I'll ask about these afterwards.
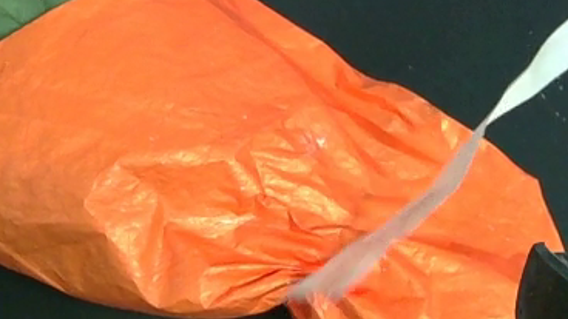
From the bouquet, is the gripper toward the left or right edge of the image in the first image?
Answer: right
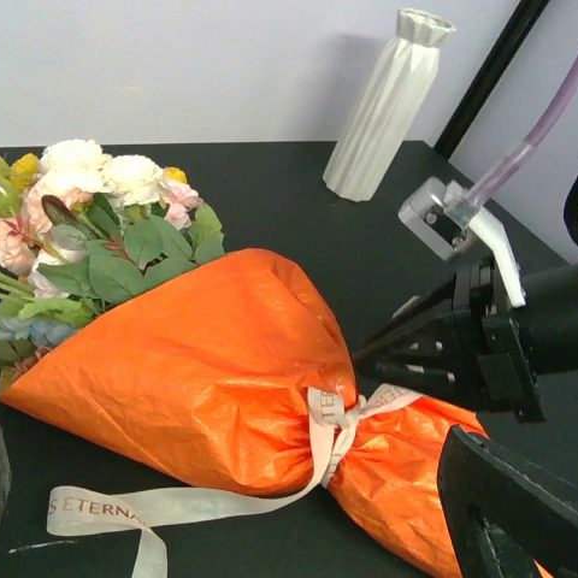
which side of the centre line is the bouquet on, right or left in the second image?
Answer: left
